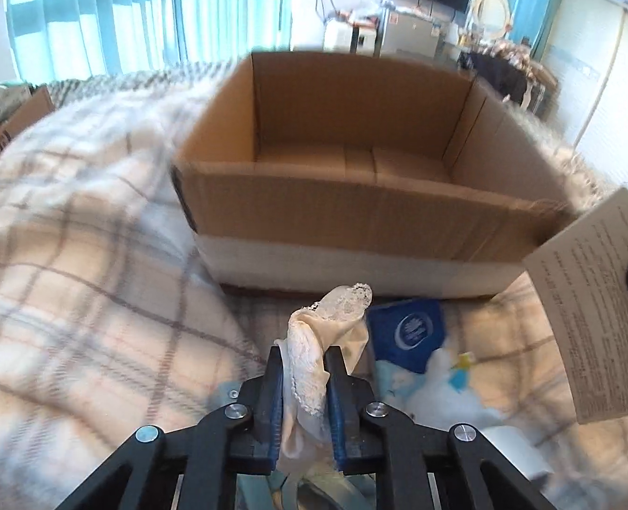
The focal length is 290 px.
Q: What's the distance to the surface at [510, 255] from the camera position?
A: Looks like 0.140 m.
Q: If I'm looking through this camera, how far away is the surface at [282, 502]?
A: Its depth is about 0.097 m.
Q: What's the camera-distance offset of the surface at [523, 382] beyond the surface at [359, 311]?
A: 0.038 m behind.
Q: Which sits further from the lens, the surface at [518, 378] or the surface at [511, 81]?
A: Farther: the surface at [511, 81]
